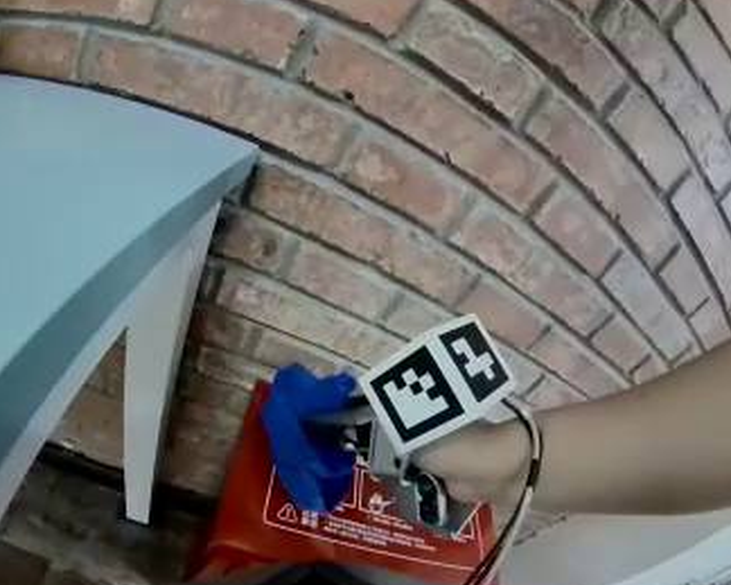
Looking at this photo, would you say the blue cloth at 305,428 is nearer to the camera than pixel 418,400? nope
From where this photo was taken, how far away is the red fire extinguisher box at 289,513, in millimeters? 258 millimeters
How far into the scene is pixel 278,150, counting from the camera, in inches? 11.9 inches
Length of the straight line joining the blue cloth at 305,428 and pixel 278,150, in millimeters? 256 millimeters
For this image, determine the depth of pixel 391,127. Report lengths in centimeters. 29.9 centimeters
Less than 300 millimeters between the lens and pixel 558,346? nope
